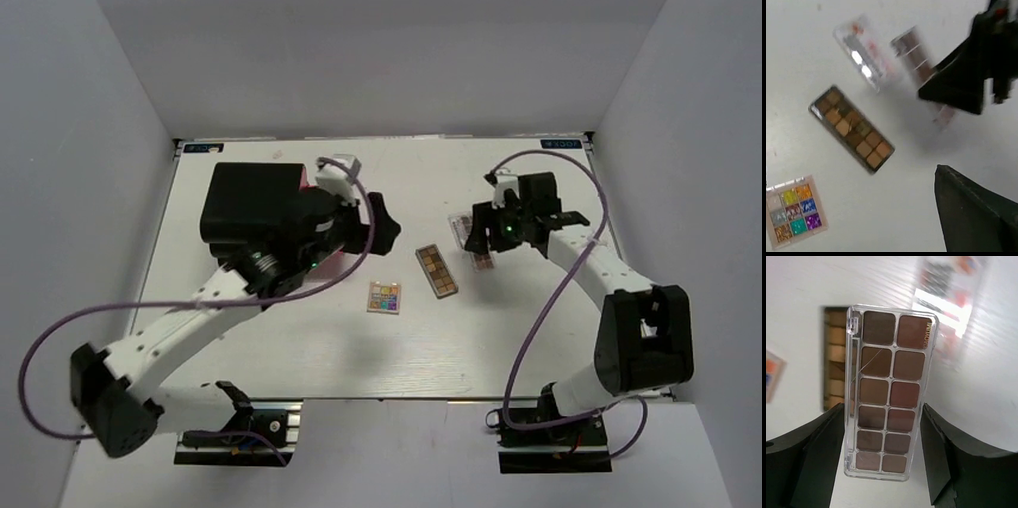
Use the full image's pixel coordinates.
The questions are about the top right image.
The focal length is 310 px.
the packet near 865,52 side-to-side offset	0.013m to the right
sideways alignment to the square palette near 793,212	0.076m to the left
